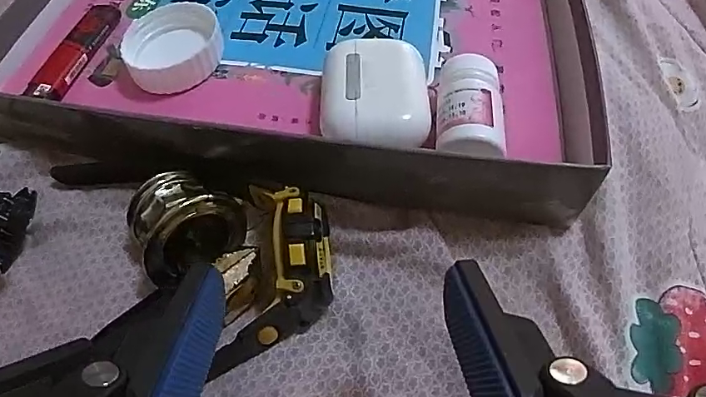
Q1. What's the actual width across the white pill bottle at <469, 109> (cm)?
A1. 2.6 cm

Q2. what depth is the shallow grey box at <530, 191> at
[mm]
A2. 179 mm

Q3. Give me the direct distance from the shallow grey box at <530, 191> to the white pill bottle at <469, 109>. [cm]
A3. 3.8 cm

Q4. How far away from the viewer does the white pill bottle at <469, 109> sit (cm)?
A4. 18.7 cm

